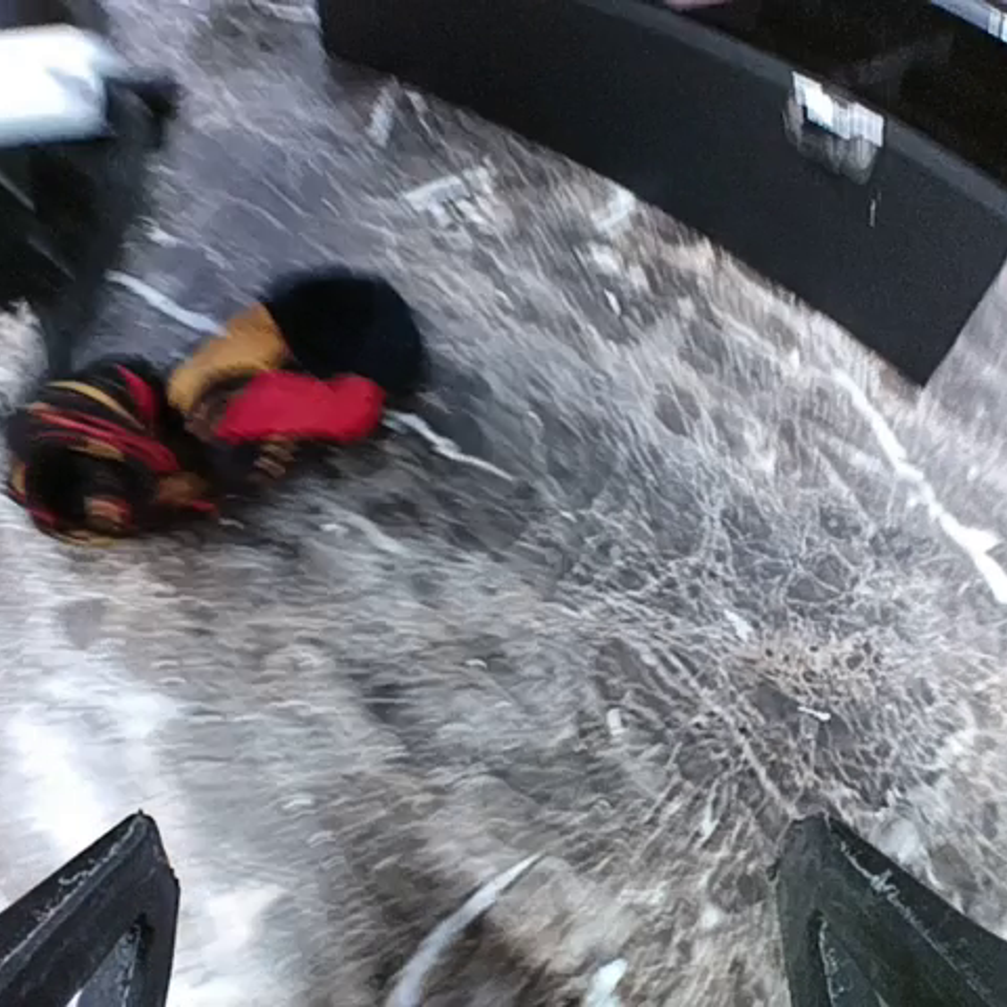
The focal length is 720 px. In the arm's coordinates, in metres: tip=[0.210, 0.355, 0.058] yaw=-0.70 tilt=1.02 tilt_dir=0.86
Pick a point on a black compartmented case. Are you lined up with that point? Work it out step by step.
Black compartmented case: pixel (869, 147)
Going straight down, the gripper lands at: (475, 884)
Error right in the picture ≈ 0.114 m
Error up in the picture ≈ 0.171 m
Picture right, in the arm's axes = (cos(yaw), sin(yaw)) = (cos(-0.70), sin(-0.70)) = (0.765, -0.644)
Picture up, in the arm's axes = (-sin(yaw), cos(yaw)) = (0.644, 0.765)
Move = error right · picture right + error up · picture up = 0.114 · (0.765, -0.644) + 0.171 · (0.644, 0.765) = (0.197, 0.057) m
Target = tip + move = (0.210, 0.355) + (0.197, 0.057) = (0.407, 0.412) m
Length of the move = √(0.197² + 0.057²) = 0.205 m
Lined up (within 0.02 m)? 0.205 ≥ 0.02, so no
